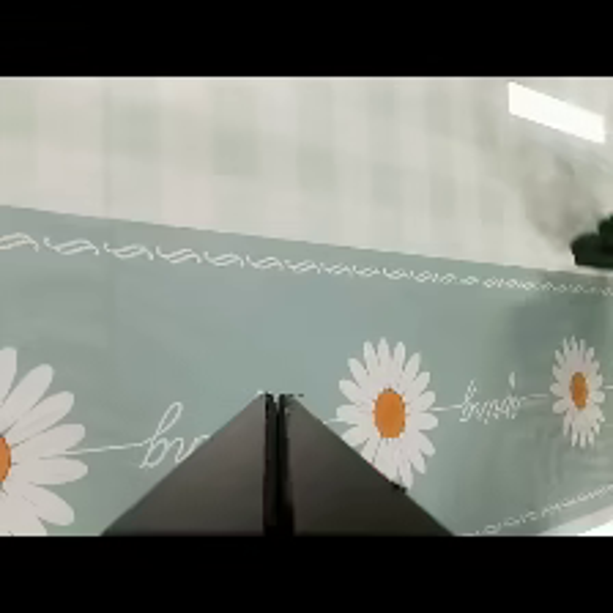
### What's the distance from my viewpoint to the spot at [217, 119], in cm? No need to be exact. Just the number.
44

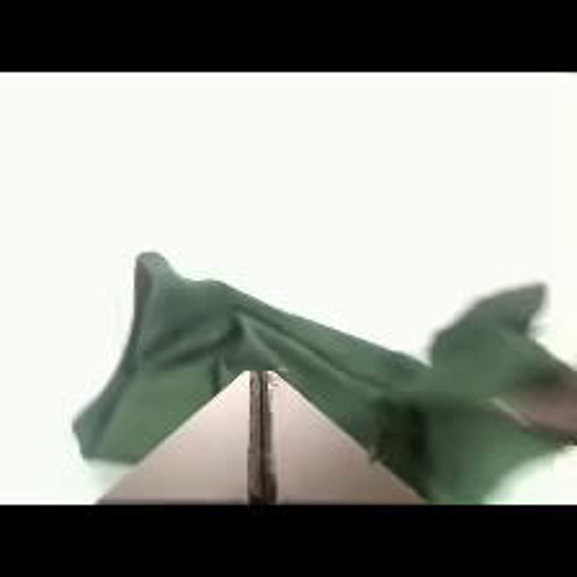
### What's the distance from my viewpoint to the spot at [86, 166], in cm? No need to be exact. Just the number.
49

